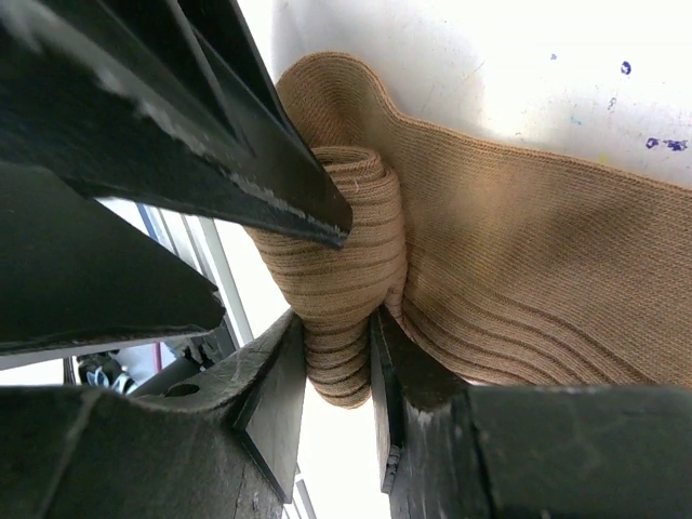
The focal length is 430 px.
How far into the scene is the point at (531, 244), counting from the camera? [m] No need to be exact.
Looks like 0.10 m.
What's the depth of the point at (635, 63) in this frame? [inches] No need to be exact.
3 in or so.
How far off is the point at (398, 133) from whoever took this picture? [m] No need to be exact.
Maybe 0.11 m.
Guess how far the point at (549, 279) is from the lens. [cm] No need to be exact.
I'd estimate 10 cm.
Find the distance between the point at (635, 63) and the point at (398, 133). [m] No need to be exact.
The distance is about 0.05 m.
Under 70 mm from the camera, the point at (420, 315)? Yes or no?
no
